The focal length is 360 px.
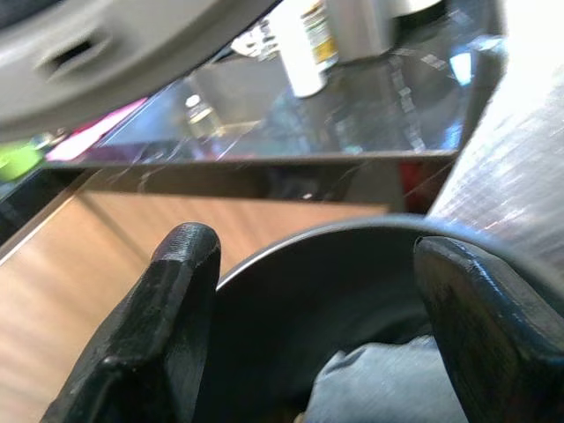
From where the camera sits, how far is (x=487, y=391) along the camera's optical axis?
0.227 feet

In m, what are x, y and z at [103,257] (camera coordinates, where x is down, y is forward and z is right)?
(0.121, 0.935, -0.480)

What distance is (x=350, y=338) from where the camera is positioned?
35.9cm

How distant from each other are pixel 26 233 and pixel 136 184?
0.30 meters

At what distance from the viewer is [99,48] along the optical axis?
0.327 feet

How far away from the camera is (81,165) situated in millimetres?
905

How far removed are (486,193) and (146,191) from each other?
2.556ft

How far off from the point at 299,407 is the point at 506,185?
286 mm

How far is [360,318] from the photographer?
34.5cm

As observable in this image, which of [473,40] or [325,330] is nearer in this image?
[325,330]

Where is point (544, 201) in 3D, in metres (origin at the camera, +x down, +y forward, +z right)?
(-0.006, 0.202, 0.146)

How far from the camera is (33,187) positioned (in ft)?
2.99

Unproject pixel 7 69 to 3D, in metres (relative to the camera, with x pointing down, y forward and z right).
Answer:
(-0.040, 0.101, -0.079)

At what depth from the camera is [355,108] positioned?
558 mm

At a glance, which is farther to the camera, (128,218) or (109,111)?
(128,218)

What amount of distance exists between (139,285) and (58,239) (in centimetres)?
98.0

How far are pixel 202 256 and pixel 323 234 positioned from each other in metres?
0.21

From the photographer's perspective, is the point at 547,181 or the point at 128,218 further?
the point at 128,218

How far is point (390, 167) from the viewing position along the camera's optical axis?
455mm

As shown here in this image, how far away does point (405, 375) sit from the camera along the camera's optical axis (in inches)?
12.83

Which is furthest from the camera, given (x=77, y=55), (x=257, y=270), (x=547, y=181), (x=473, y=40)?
(x=473, y=40)

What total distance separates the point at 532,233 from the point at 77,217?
969 millimetres

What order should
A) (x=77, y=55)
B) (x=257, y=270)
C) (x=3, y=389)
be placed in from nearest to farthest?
1. (x=77, y=55)
2. (x=257, y=270)
3. (x=3, y=389)
